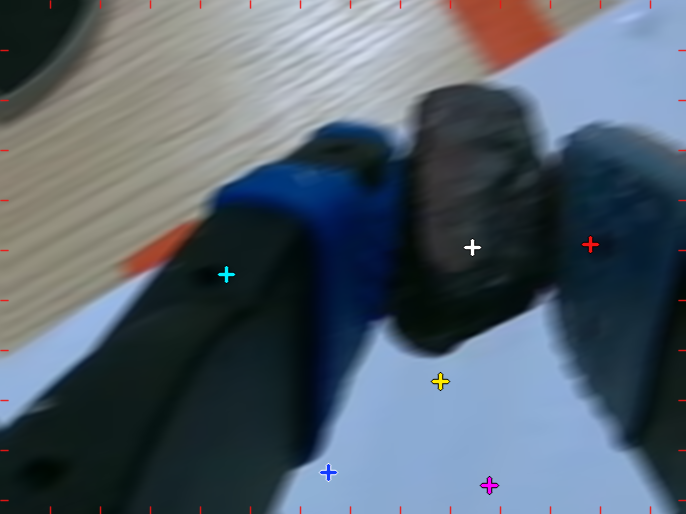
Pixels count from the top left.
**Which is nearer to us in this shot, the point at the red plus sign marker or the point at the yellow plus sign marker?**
The point at the red plus sign marker

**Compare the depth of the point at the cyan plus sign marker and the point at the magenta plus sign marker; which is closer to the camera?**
The point at the cyan plus sign marker

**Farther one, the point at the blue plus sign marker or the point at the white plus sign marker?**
The point at the blue plus sign marker

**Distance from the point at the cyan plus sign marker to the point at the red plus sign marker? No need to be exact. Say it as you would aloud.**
Forty-four millimetres

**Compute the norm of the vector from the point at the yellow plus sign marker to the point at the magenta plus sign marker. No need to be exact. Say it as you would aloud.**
Twenty-five millimetres

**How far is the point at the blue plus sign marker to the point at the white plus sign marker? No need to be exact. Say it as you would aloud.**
One hundred twenty-four millimetres

